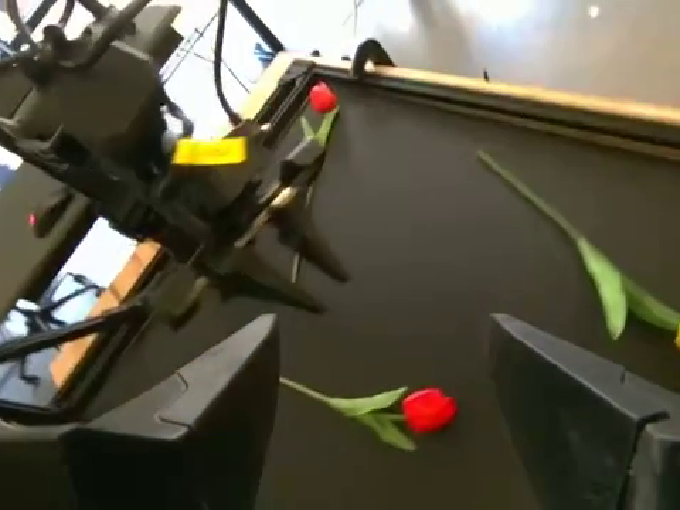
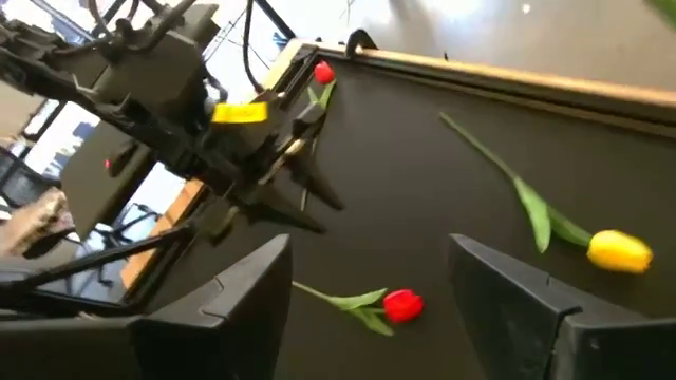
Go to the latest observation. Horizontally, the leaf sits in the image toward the right.
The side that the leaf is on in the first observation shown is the right.
